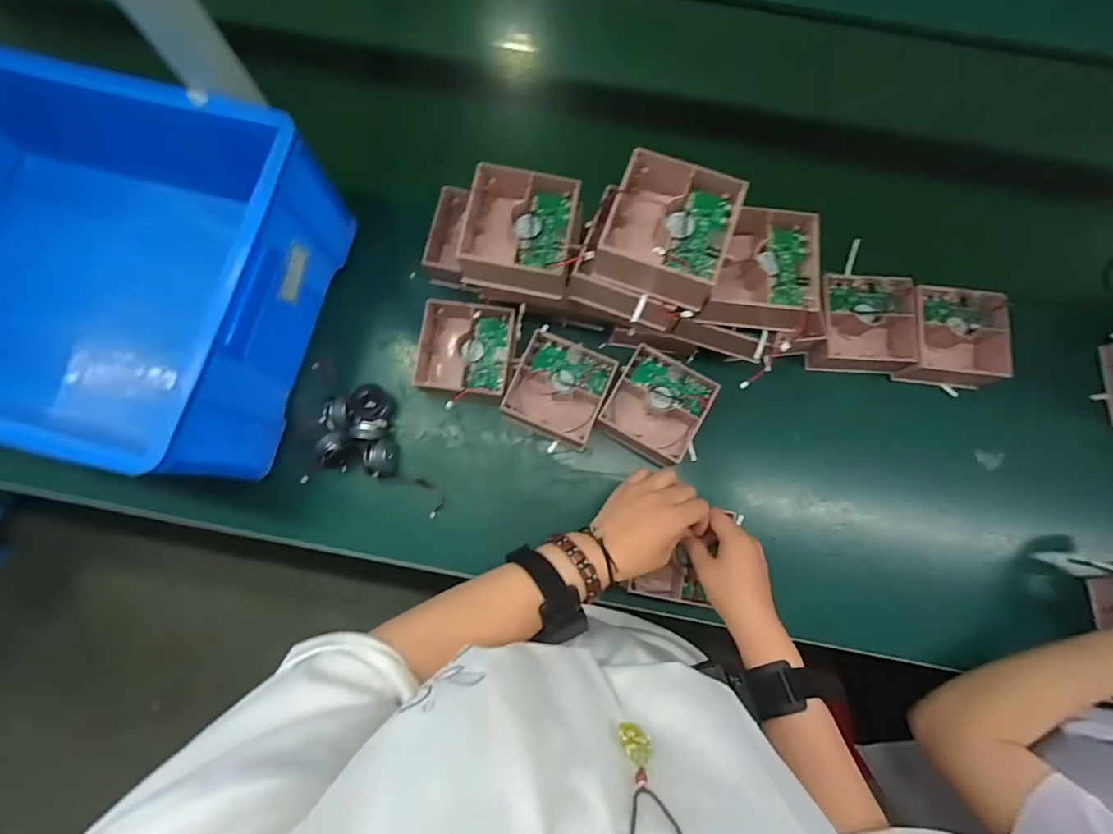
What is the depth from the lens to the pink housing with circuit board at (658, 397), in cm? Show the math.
Opposite edges: (602, 407), (694, 457)
Real span parallel to the image plane ≈ 12.1 cm
Apparent span = sqrt((694 - 602)^2 + (457 - 407)^2) = 105 px
Focal length ≈ 490 px
Depth = focal length * real span / apparent span = 490 * 12.1 / 105 = 56.5 cm
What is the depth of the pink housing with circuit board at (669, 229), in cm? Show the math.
Opposite edges: (687, 161), (640, 295)
Real span parallel to the image plane ≈ 12.5 cm
Apparent span = sqrt((687 - 640)^2 + (295 - 161)^2) = 142 px
Depth = focal length * real span / apparent span = 490 * 12.5 / 142 = 43.1 cm
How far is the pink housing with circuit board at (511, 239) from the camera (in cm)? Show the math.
Opposite edges: (533, 170), (507, 292)
Real span parallel to the image plane ≈ 12.3 cm
Apparent span = sqrt((533 - 507)^2 + (292 - 170)^2) = 125 px
Depth = focal length * real span / apparent span = 490 * 12.3 / 125 = 48.2 cm
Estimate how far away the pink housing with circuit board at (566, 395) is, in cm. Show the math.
Opposite edges: (579, 344), (538, 431)
Real span parallel to the image plane ≈ 11.1 cm
Apparent span = sqrt((579 - 538)^2 + (431 - 344)^2) = 96 px
Depth = focal length * real span / apparent span = 490 * 11.1 / 96 = 56.7 cm
